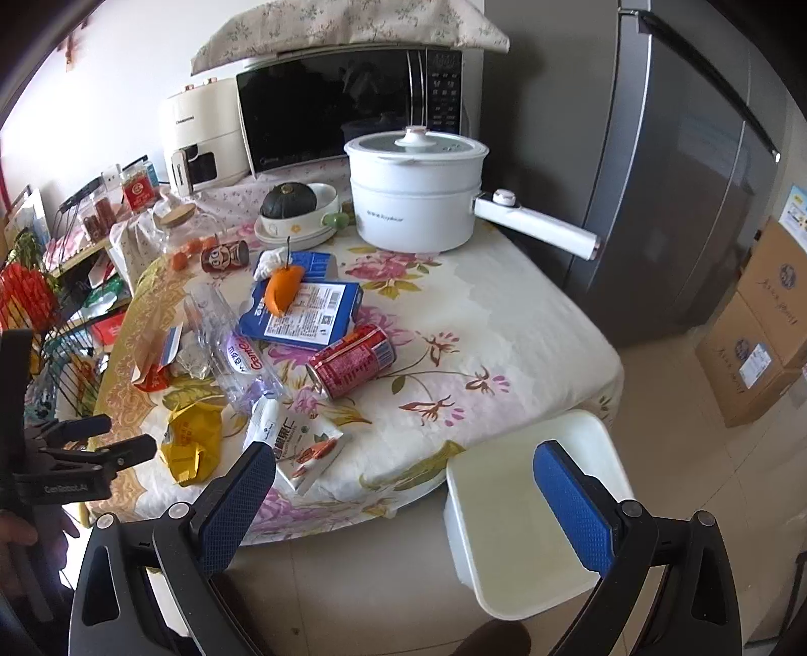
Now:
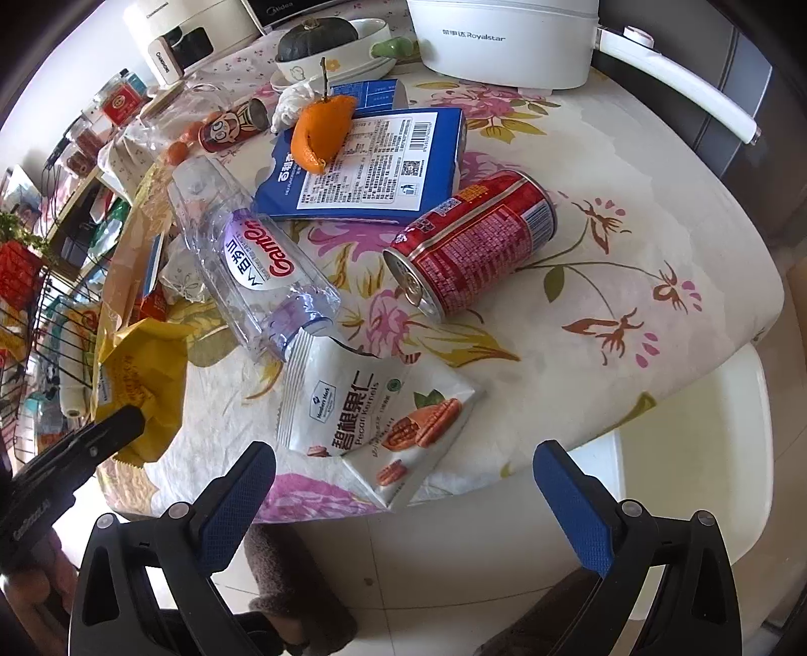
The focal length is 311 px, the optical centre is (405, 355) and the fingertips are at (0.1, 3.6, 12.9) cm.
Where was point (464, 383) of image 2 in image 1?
[339, 431]
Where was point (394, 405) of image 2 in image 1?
[304, 440]
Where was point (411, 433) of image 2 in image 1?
[311, 454]
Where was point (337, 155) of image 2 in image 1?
[289, 306]
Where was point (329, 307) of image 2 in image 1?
[276, 391]
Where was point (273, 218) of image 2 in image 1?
[250, 337]
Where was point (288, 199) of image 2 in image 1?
[259, 327]
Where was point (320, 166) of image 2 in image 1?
[279, 312]
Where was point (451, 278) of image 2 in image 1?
[332, 378]
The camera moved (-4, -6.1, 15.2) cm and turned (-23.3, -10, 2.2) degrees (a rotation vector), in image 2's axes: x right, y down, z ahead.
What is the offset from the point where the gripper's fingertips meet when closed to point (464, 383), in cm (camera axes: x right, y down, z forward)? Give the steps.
Match in image 1: (339, 431)
Lens distortion: too large to triangulate
Depth ≈ 14.9 cm
Right of the camera = (x - centre x) × depth / focal length = (464 - 405) × 14.9 / 311 = 2.8 cm
Down from the camera = (y - centre y) × depth / focal length = (383 - 355) × 14.9 / 311 = 1.3 cm
Offset = (right, down, depth) - fingertips = (2.8, 1.3, 14.9) - (0.1, 3.6, 12.9) = (2.7, -2.3, 2.0) cm
Between the fingers? no
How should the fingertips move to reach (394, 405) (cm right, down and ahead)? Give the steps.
Match in image 1: (304, 440)
Lens distortion: too large to triangulate
Depth ≈ 15.8 cm
Right of the camera = (x - centre x) × depth / focal length = (394 - 405) × 15.8 / 311 = -0.6 cm
Down from the camera = (y - centre y) × depth / focal length = (405 - 355) × 15.8 / 311 = 2.5 cm
Offset = (right, down, depth) - fingertips = (-0.6, 2.5, 15.8) - (0.1, 3.6, 12.9) = (-0.7, -1.1, 2.9) cm
Between the fingers? no
